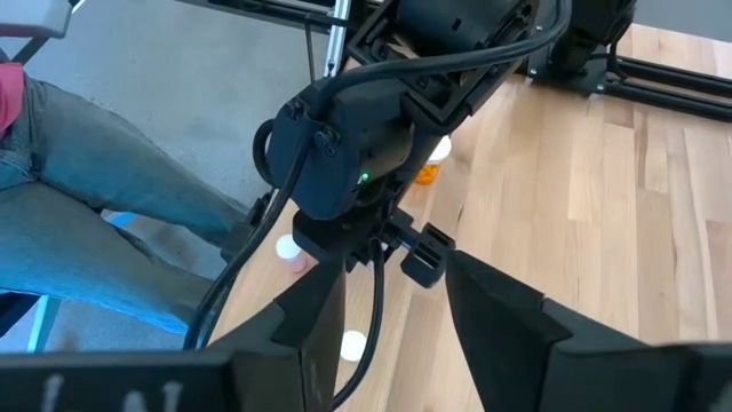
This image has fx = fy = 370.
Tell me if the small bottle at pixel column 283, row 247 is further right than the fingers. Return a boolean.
false
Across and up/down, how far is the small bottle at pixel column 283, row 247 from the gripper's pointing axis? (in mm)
97 mm left / 118 mm down
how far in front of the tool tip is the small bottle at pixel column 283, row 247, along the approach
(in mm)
about 240 mm
